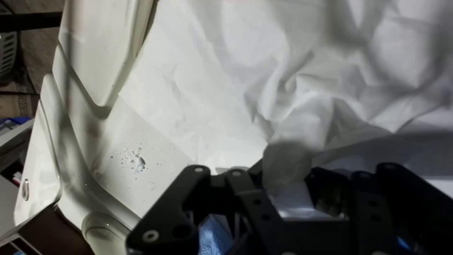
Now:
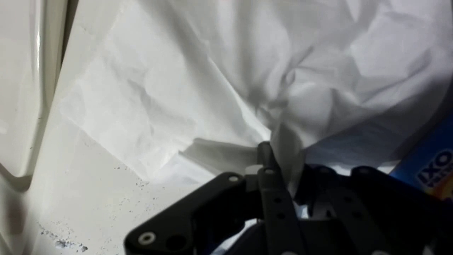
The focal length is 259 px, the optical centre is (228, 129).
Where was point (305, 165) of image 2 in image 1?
moved
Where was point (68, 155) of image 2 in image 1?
[144, 102]
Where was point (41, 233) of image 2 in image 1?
[111, 156]
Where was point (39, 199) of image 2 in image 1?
[114, 130]
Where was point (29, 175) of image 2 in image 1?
[108, 107]
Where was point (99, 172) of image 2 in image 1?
[166, 123]
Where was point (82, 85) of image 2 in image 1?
[168, 46]
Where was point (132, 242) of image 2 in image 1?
on the gripper
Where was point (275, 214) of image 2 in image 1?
on the gripper
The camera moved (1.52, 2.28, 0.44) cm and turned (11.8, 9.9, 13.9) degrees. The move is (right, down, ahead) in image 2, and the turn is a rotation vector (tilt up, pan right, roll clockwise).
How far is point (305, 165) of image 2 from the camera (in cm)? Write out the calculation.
In image 1: it moved, so can't triangulate
Estimated depth ≈ 14.0 cm
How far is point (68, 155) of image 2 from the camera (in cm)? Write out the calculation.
In image 1: (144, 102)
Lens distortion: small
Corrected for the turn = (144, 102) rotated by (-11.8, -9.9, -13.9) degrees = (93, 184)
Disparity in y = 184 - 155 = 29 px
Pixels from centre = 184 - 129 = 55 px
Depth = (focal length × move down - pixels from centre × move ahead) / disparity = (259 × 2.28 - 55 × 0.44) / 29 = (590.52 - 24.2) / 29 = 566.32 / 29 = 19.5 cm
